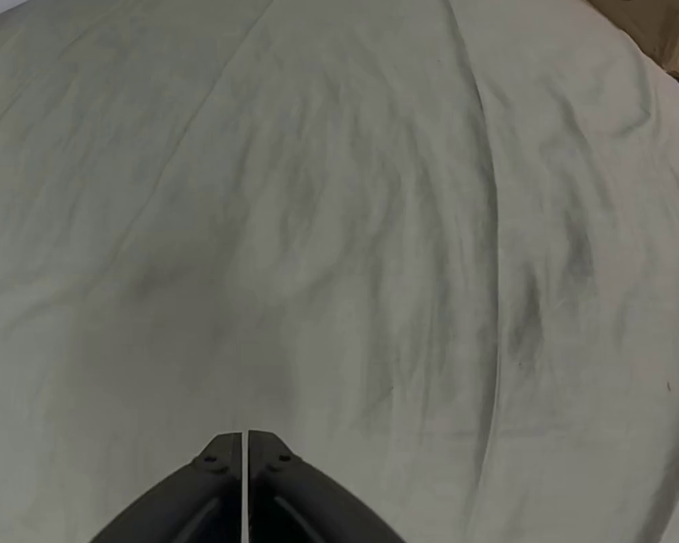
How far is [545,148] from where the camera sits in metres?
0.270

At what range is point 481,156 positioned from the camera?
0.259 meters

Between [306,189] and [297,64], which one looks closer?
[306,189]

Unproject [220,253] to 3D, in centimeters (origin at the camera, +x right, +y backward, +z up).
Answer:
(-6.7, -20.9, 1.0)

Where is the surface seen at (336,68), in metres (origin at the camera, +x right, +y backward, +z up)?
(0.005, -0.309, 0.175)

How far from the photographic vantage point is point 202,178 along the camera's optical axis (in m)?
0.238

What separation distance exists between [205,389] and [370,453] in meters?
0.083

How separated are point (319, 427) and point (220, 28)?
1.334 feet

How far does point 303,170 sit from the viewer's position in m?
0.244

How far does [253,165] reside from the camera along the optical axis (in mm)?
244

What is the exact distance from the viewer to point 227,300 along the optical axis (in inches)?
7.66

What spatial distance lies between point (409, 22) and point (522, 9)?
21.5cm

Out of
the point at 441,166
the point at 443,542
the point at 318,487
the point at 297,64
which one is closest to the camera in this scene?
the point at 318,487

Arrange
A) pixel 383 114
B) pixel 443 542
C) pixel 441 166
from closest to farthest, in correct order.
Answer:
pixel 443 542, pixel 441 166, pixel 383 114

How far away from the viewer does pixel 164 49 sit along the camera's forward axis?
0.336 metres

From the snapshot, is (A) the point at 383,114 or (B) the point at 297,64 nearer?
(A) the point at 383,114

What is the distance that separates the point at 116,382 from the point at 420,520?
0.162m

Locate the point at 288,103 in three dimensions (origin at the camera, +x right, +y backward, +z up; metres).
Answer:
(-0.035, -0.280, 0.130)

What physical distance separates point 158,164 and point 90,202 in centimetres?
5.7

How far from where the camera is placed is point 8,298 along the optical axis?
0.603 ft

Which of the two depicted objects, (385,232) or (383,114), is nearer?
(385,232)

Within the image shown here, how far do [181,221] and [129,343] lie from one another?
8.2cm

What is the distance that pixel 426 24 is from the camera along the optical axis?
0.369 metres
